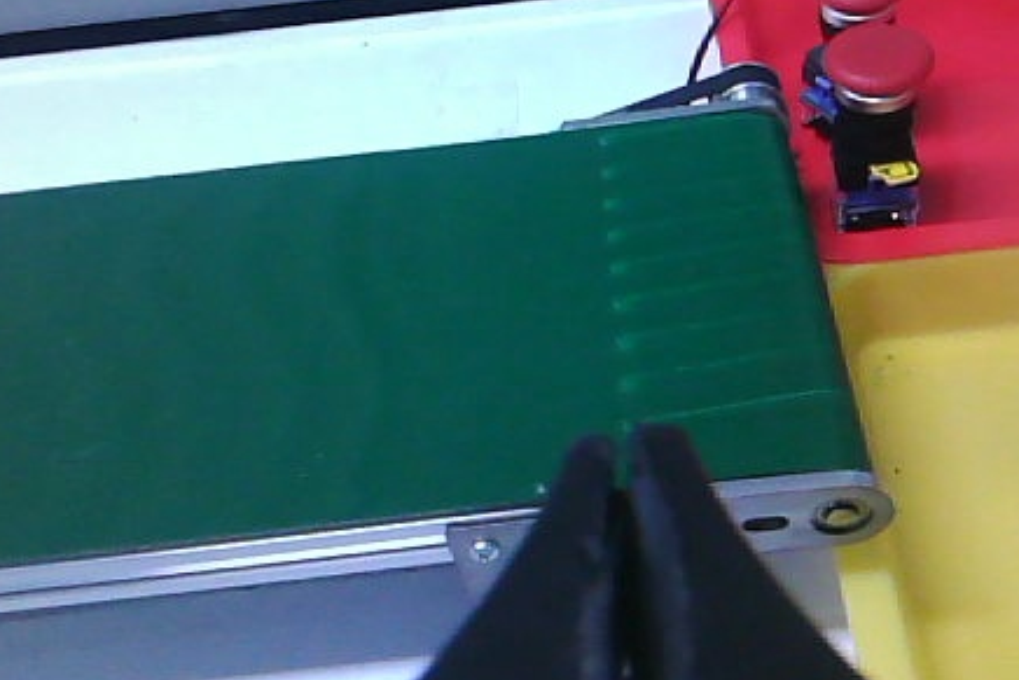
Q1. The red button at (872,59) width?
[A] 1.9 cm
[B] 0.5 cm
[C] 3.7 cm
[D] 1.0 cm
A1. [C]

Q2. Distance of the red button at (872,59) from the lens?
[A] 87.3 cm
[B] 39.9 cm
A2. [B]

